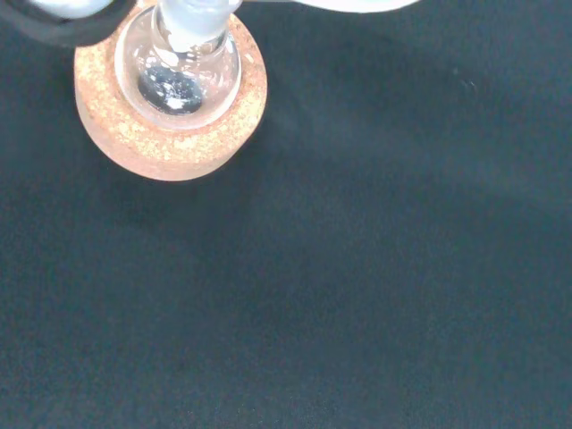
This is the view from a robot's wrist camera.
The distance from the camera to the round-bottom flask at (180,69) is 8.3 in.
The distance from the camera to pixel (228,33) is 8.3 in.
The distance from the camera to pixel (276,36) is 11.0 in.
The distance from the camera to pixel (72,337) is 8.7 in.
